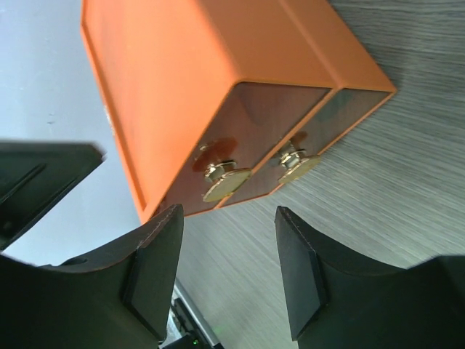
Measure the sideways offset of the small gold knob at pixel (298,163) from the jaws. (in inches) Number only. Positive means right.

2.1

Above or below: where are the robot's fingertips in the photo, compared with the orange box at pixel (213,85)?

below

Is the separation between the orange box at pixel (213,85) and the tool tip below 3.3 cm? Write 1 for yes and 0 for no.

0

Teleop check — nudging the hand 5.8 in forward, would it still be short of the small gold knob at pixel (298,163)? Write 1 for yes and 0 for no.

0

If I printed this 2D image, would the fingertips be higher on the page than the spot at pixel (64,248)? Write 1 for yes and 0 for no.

1

